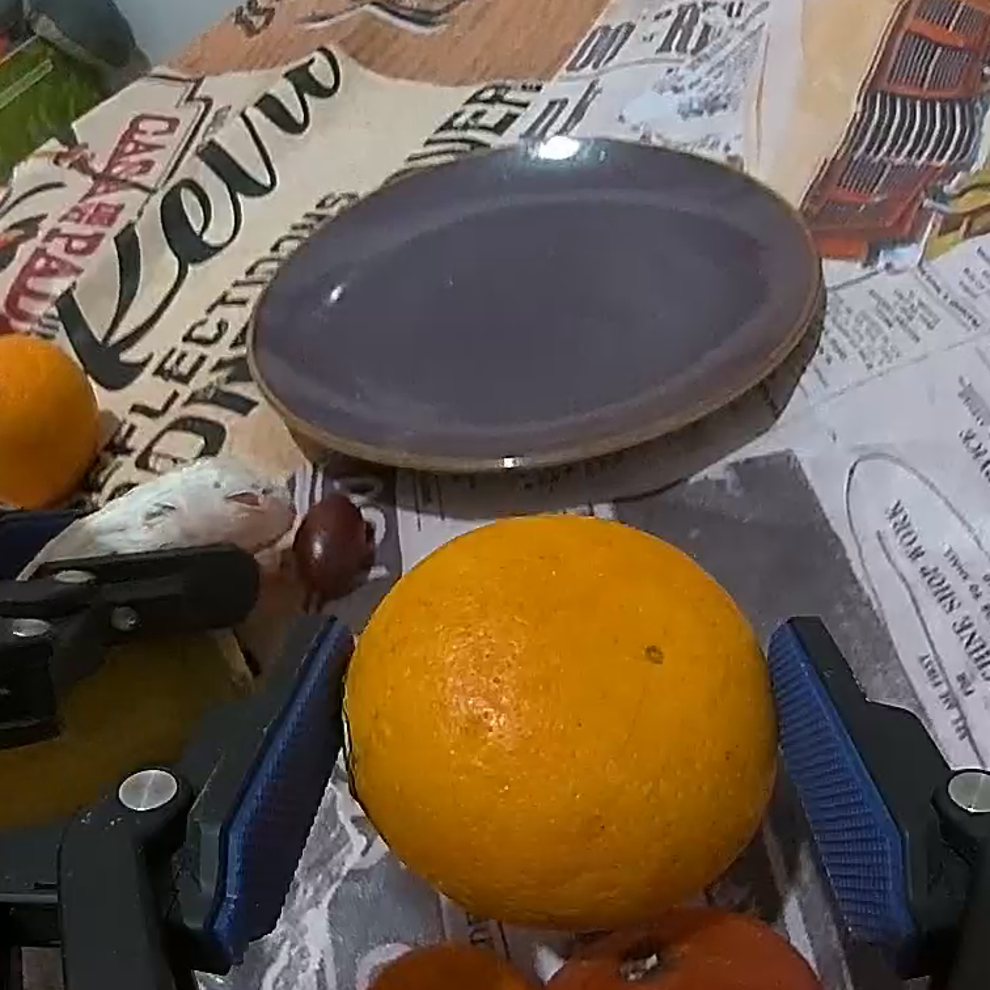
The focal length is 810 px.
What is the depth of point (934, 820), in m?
0.070
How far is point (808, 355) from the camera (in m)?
0.235
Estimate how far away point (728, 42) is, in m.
0.392
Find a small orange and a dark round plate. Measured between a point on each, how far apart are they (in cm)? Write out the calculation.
Small orange: at (15, 397), depth: about 23.6 cm
Dark round plate: at (553, 301), depth: about 27.5 cm
Gap in the image plane: about 18.9 cm
Depth gap = 27.5 - 23.6 = 3.9 cm
Straight-line distance = sqrt(gap in the image plane^2 + depth gap^2) = sqrt(18.9^2 + 3.9^2) = 19.3 cm
